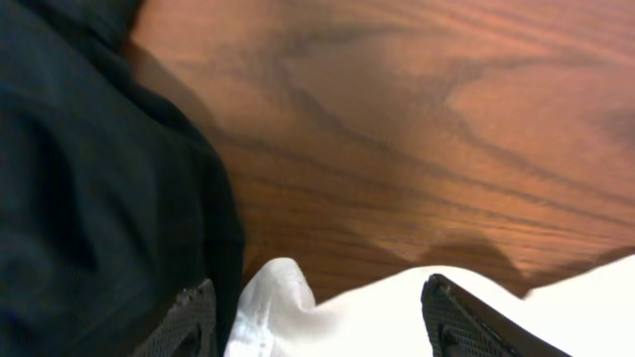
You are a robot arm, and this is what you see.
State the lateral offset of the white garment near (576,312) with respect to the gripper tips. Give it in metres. 0.13 right
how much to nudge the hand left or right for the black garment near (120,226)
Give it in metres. 0.08 left
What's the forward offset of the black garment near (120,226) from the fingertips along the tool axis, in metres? 0.03
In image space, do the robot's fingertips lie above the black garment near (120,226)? no
